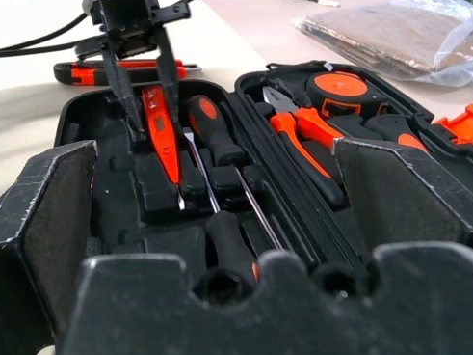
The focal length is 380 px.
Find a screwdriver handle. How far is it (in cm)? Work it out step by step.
Position in the image: (208, 123)
Endpoints: (202, 139), (227, 124)
Size in the image = √((227 - 202)² + (139 - 124)²) = 29 px
True size ≈ 2.3 cm
Depth = focal length · true size / size in the image = 380 · 2.3 / 29 = 30.1 cm
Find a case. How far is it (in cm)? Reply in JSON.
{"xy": [427, 261], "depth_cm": 4.8}
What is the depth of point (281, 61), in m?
0.47
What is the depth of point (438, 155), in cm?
25.0
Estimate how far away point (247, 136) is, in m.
0.29
